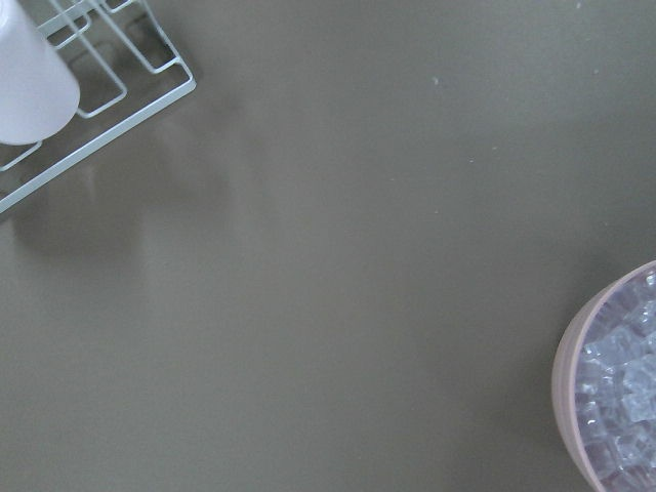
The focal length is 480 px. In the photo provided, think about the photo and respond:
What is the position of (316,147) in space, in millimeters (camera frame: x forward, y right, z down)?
(446, -11, -95)

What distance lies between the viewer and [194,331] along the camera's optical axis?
406mm

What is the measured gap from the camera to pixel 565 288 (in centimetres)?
42.7

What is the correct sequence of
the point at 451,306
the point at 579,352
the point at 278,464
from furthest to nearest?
the point at 451,306 > the point at 278,464 > the point at 579,352

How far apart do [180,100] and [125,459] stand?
31.8cm

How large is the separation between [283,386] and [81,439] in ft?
0.549

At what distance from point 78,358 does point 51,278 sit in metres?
0.074

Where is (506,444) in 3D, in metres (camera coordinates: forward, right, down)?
(0.396, 0.148, 0.163)

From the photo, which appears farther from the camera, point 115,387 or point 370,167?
point 370,167

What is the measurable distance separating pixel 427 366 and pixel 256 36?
351mm

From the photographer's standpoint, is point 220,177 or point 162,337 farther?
point 220,177

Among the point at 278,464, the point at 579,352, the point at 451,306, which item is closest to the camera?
the point at 579,352

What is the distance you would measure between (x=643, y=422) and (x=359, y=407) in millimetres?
211

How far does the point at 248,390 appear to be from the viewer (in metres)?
0.398

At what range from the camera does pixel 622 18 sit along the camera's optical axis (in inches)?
19.31

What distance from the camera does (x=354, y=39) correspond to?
18.59 inches

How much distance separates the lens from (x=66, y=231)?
1.380ft

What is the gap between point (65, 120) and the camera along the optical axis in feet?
1.240

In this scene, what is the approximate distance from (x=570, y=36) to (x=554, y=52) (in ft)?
0.090

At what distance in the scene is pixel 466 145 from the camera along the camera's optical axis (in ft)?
1.486

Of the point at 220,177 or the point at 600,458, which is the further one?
the point at 220,177

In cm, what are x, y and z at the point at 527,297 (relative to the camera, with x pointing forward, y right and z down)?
(42.4, 17.7, 4.4)

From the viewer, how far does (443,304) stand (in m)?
0.419
